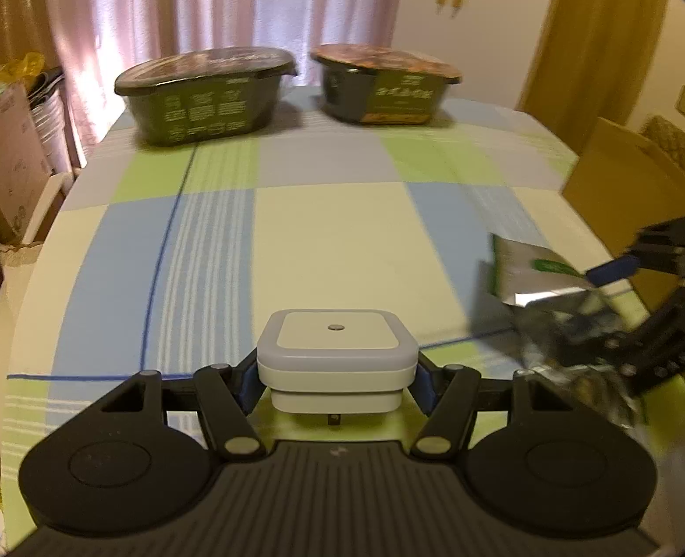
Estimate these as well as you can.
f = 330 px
Input: Would you say the surface at column 548, row 211 or the checked tablecloth at column 327, row 230 is farther from the camera?
Output: The surface at column 548, row 211
Input: At which pixel can you see a white square night light, and how far away, in mm?
Output: column 337, row 344, 117 mm
Input: How far apart are the surface at column 74, row 365 and the surface at column 369, row 403 in real space, point to point?
Output: 187 mm
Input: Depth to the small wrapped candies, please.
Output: I can't find the small wrapped candies in this picture.
Input: Where in the image do you see the pouch, and how far from the camera (in mm)?
Output: column 534, row 273, 178 mm
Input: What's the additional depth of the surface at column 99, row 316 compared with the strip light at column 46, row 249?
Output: I can't tell, because I don't see any strip light.
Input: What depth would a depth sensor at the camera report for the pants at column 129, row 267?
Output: The camera can't see the pants from here.
Input: So how far away from us is the surface at column 252, row 212 in this picture?
Output: 260 mm
Input: Locate a brown cardboard box with one point.
Output: column 616, row 203
